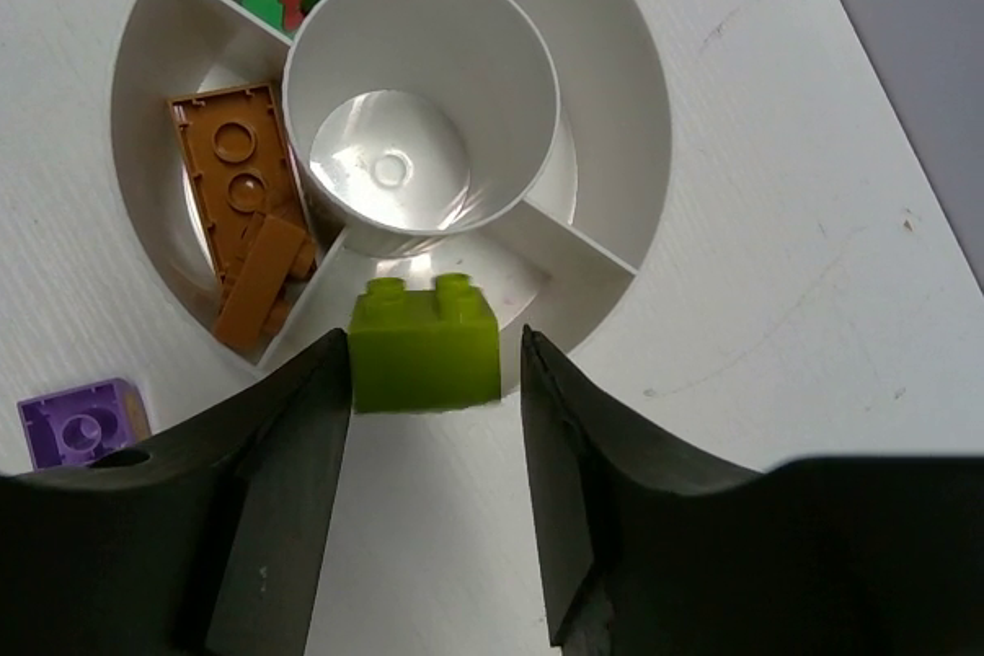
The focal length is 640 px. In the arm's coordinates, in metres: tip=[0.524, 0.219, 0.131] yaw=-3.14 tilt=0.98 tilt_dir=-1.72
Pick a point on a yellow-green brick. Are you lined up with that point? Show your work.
Yellow-green brick: at (425, 350)
Going straight down, the gripper lands at: (435, 345)
Gap right in the picture ≈ -0.005 m
Gap up in the picture ≈ 0.000 m
Picture right, in the arm's axes = (cos(yaw), sin(yaw)) = (cos(-3.14), sin(-3.14)) = (-1.000, -0.002)
Picture up, in the arm's axes = (-sin(yaw), cos(yaw)) = (0.002, -1.000)
Move = gap right · picture right + gap up · picture up = -0.005 · (-1.000, -0.002) + 0.000 · (0.002, -1.000) = (0.005, 0.000) m
Target = tip + move = (0.524, 0.219) + (0.005, 0.000) = (0.529, 0.219) m
Distance to move = √(0.005² + 0.000²) = 0.005 m
Lined up (within 0.02 m)? 0.005 < 0.02, so yes
